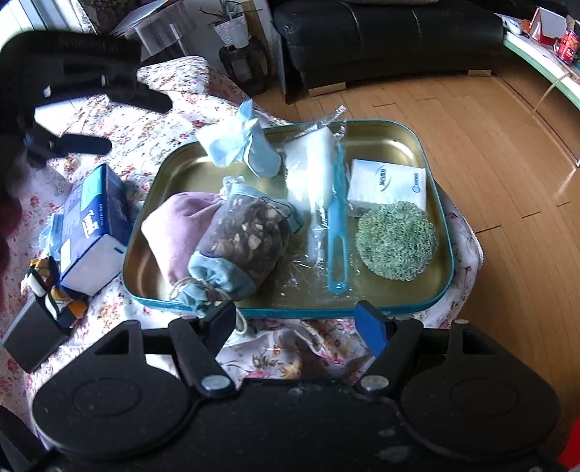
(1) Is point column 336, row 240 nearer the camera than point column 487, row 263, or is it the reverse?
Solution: point column 336, row 240
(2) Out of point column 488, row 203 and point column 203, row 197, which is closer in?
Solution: point column 203, row 197
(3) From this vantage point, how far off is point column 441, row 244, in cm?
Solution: 20.6
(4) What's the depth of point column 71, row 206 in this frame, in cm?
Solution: 27.1
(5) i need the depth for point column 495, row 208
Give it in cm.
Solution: 60.7
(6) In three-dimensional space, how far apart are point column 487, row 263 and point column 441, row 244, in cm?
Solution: 49.6
